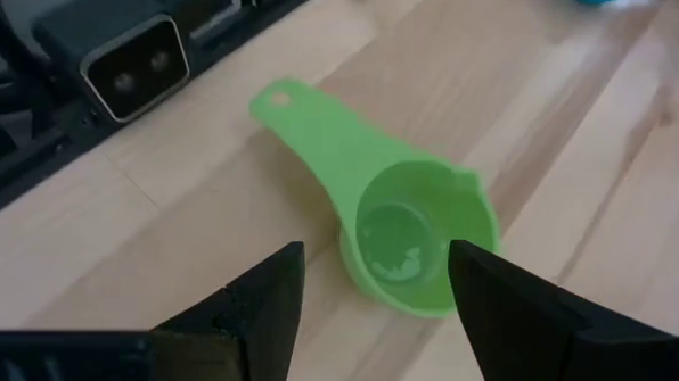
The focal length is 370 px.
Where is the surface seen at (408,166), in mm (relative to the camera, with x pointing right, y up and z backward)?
(33, 11, -175)

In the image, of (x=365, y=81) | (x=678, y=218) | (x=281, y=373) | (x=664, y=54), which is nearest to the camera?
(x=281, y=373)

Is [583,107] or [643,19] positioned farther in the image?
[643,19]

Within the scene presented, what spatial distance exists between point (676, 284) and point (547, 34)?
7.69 inches

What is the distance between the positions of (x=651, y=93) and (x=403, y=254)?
256 mm

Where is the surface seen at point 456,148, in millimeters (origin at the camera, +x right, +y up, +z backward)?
(72, 26, -227)

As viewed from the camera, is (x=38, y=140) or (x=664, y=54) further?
(x=664, y=54)

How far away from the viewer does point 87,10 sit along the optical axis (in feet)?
0.459

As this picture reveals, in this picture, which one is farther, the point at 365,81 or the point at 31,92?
the point at 365,81

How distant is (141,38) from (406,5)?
0.578 feet

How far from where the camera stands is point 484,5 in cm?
27.1

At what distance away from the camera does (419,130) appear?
224mm

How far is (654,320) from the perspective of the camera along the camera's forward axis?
0.743 ft

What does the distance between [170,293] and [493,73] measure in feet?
0.788

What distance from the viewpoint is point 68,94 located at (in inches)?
7.04

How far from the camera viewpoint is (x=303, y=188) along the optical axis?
195mm

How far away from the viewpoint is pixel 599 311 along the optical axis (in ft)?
0.210

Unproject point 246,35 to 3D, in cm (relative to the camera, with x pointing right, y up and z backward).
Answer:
(-5.4, 9.0, -21.4)

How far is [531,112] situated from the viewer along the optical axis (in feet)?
0.825

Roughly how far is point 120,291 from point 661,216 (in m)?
0.334

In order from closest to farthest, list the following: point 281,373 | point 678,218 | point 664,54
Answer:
point 281,373 < point 678,218 < point 664,54

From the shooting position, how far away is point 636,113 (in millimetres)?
277

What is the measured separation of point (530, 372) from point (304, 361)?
0.124 meters
